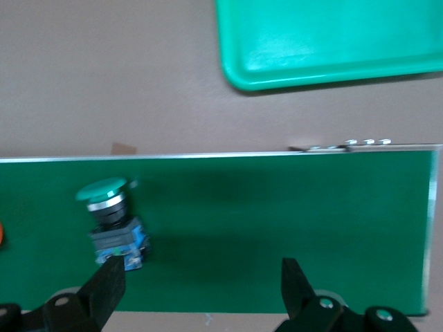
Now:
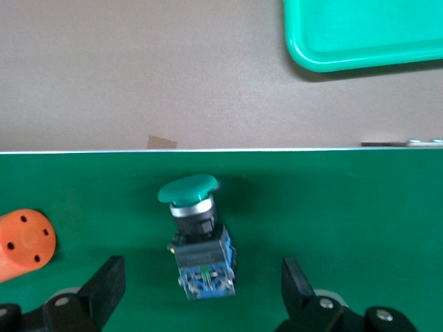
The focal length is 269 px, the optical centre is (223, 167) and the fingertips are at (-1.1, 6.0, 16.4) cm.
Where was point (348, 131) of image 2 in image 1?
[278, 137]
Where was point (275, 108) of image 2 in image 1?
[218, 119]
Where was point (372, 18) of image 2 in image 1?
[294, 45]
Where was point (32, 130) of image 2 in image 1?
[8, 138]
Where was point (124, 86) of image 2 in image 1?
[90, 100]
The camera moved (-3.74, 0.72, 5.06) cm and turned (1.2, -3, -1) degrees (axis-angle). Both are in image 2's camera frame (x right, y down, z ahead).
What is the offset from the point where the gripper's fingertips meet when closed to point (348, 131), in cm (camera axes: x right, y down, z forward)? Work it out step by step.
Same point in image 1: (278, 137)
Lens distortion: small
With the camera's turn undone = (278, 137) rotated by (-1.2, 3, 1) degrees = (293, 143)
Parallax in x = 293 - 348 = -55 px
Pixels from centre = 293 - 223 = 70 px
Depth = (focal length * move right - pixels from centre * move ahead) / parallax = (269 * (-3.74) - 70 * 5.06) / (-55) = (-1006.06 - 354.2) / (-55) = -1360.26 / (-55) = 24.7 cm
Right of the camera = (x - centre x) * depth / focal length = (348 - 223) * 24.7 / 269 = 11.5 cm
Down from the camera = (y - centre y) * depth / focal length = (131 - 167) * 24.7 / 269 = -3.3 cm
Offset = (right, down, depth) - fingertips = (11.5, -3.3, 24.7) - (-1.1, 6.0, 16.4) = (12.6, -9.3, 8.3) cm
Is that point where the fingertips would close? no
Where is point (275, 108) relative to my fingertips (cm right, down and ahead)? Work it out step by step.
Same point in image 1: (218, 119)
Lens distortion: small
With the camera's turn undone = (218, 119) rotated by (-1.2, 3, 1) degrees = (233, 125)
Parallax in x = 233 - 275 = -42 px
Pixels from centre = 233 - 223 = 10 px
Depth = (focal length * move right - pixels from centre * move ahead) / parallax = (269 * (-3.74) - 10 * 5.06) / (-42) = (-1006.06 - 50.6) / (-42) = -1056.66 / (-42) = 25.2 cm
Right of the camera = (x - centre x) * depth / focal length = (275 - 223) * 25.2 / 269 = 4.9 cm
Down from the camera = (y - centre y) * depth / focal length = (108 - 167) * 25.2 / 269 = -5.5 cm
Offset = (right, down, depth) - fingertips = (4.9, -5.5, 25.2) - (-1.1, 6.0, 16.4) = (6.0, -11.5, 8.8) cm
Is that point where the fingertips would close? no
